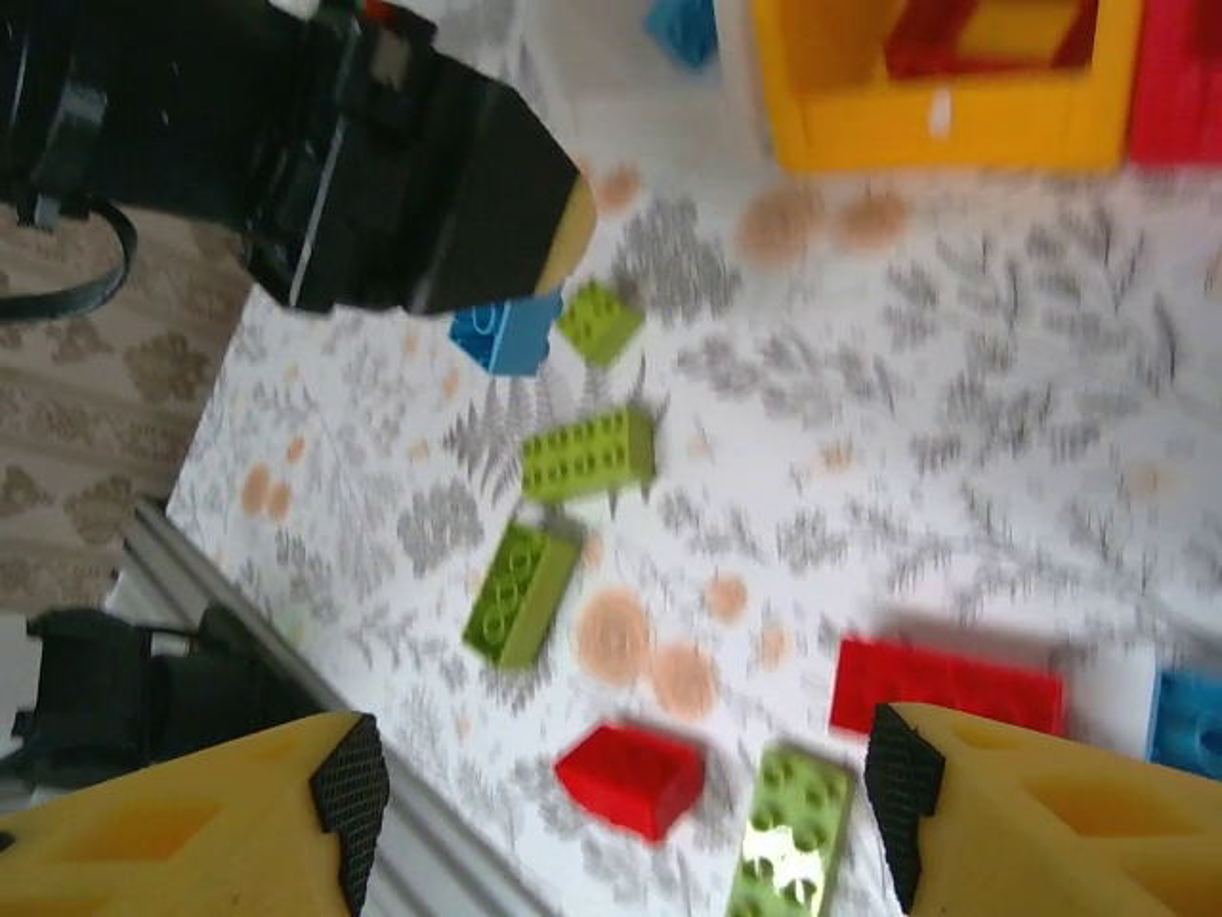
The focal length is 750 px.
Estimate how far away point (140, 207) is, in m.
0.16
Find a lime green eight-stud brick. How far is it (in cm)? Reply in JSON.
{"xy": [804, 793], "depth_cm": 24.8}
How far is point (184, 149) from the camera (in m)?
0.15
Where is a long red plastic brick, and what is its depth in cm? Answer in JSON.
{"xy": [875, 673], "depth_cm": 23.5}
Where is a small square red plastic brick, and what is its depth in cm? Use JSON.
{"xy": [631, 774], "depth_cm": 27.6}
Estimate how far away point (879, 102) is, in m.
0.26
